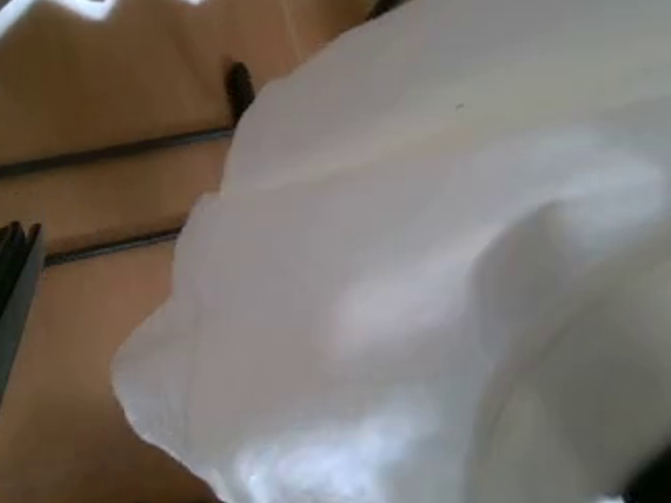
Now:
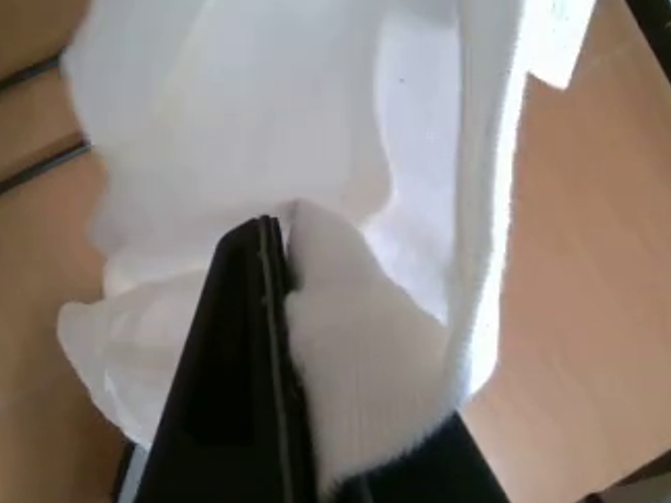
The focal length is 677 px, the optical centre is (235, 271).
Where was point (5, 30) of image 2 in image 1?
[92, 110]
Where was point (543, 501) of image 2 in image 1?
out of view
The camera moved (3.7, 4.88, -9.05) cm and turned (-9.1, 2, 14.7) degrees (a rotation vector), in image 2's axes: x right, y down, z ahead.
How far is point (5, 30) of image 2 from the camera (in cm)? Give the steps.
Match in image 1: (92, 110)
Lens distortion: small
Without the rotation = (92, 110) rotated by (9.1, -2, -14.7) degrees = (7, 38)
Parallax in y = 38 - 30 = 8 px, too small to triangulate
Depth ≈ 120.8 cm
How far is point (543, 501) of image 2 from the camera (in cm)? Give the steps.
Match in image 1: out of view, so can't triangulate
Depth ≈ 135.2 cm
